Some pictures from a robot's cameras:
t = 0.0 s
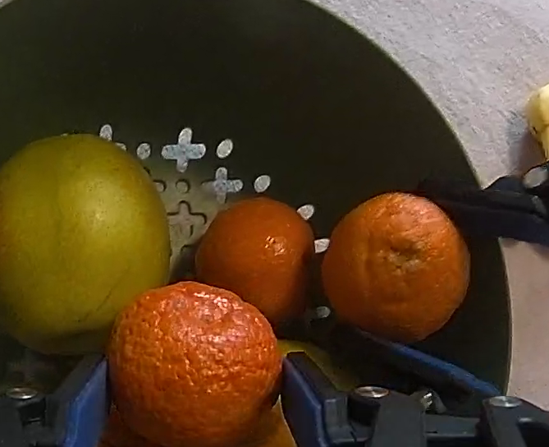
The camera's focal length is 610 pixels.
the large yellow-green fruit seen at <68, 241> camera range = 6.1 in
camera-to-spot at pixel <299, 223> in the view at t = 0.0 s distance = 8.4 in
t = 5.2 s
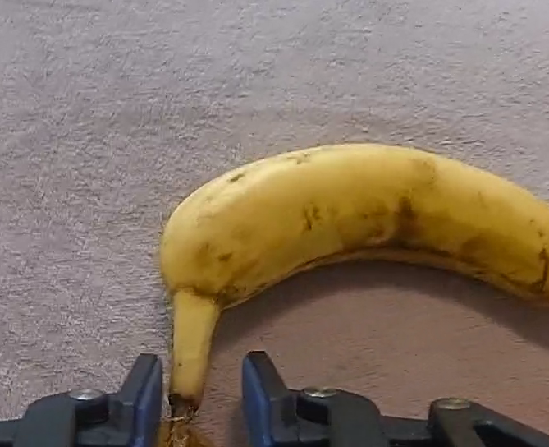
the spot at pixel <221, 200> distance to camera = 6.9 in
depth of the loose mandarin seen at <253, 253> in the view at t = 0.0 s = 7.9 in
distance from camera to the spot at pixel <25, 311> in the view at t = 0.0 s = 6.2 in
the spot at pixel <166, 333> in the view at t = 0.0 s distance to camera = 5.4 in
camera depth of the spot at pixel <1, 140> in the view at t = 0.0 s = 6.9 in
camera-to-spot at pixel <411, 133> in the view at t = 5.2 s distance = 9.5 in
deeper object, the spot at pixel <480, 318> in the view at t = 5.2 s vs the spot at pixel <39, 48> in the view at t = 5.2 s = the spot at pixel <39, 48> in the view at t = 5.2 s
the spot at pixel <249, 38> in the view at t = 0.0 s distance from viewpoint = 7.7 in
